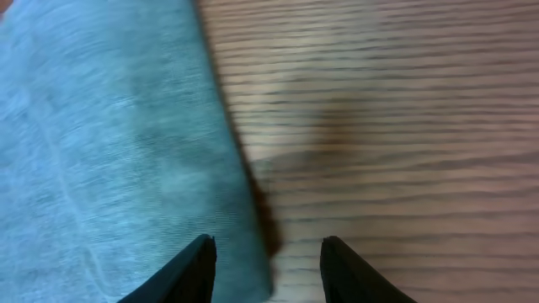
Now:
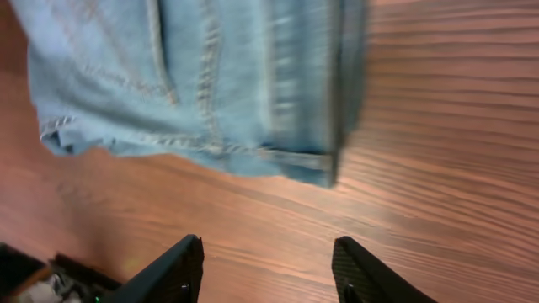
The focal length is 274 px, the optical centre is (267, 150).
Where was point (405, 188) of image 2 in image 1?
out of view
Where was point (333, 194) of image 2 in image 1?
out of view
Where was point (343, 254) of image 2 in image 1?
on the gripper
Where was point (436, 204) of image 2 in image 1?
out of view
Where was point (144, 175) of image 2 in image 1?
out of view
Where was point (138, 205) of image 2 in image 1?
out of view
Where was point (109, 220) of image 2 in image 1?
out of view
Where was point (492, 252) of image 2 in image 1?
out of view
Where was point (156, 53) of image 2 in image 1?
out of view
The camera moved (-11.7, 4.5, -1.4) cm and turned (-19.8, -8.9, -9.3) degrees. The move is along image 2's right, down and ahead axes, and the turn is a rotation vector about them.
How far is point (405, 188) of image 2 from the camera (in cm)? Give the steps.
Match in image 1: out of view, so can't triangulate
Depth ≈ 22.5 cm
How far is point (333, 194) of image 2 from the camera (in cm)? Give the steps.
Match in image 1: out of view, so can't triangulate
Depth ≈ 25.2 cm
